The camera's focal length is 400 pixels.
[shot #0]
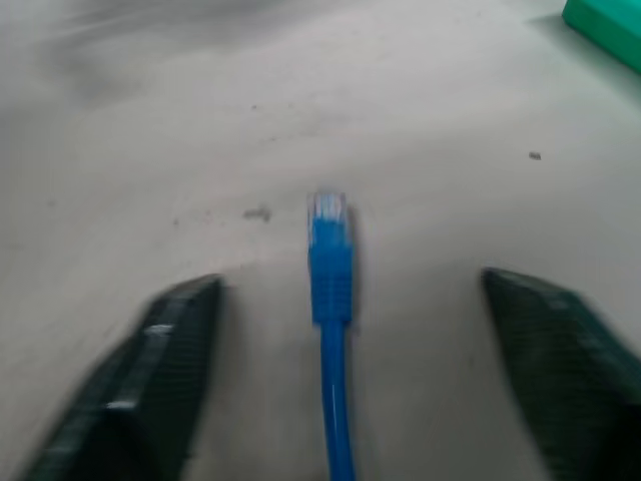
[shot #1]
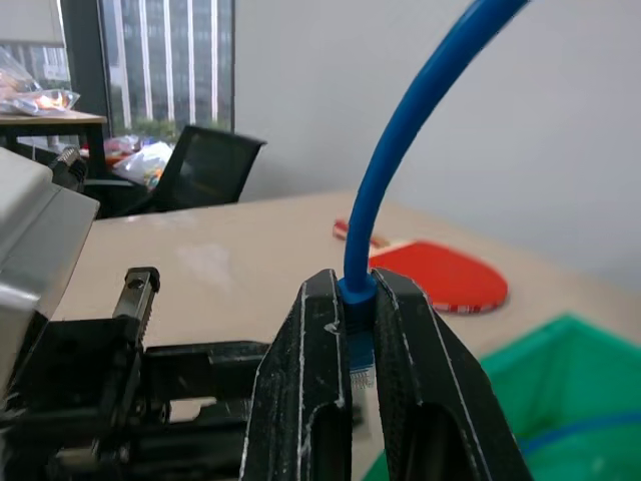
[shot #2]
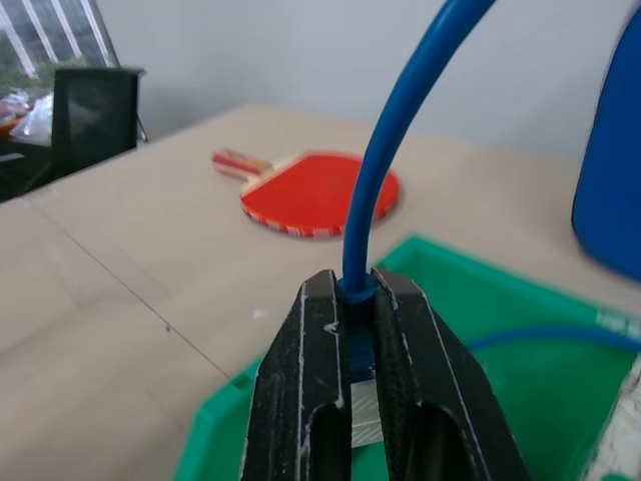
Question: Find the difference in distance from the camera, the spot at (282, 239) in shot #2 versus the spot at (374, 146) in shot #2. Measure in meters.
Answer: About 0.307 meters.

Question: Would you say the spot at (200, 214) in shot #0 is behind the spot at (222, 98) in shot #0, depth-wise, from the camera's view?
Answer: No.

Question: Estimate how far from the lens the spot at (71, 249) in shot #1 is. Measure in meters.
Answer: About 0.098 meters.

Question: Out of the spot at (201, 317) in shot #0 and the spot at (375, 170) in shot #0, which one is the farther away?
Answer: The spot at (375, 170) in shot #0.

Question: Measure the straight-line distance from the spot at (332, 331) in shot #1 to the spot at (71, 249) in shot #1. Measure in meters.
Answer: About 0.071 meters.

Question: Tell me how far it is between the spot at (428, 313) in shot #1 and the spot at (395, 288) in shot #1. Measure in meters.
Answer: About 0.010 meters.

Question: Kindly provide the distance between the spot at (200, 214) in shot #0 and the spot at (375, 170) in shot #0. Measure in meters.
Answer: About 0.056 meters.

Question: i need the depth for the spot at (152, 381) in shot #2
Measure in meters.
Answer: About 0.260 meters.

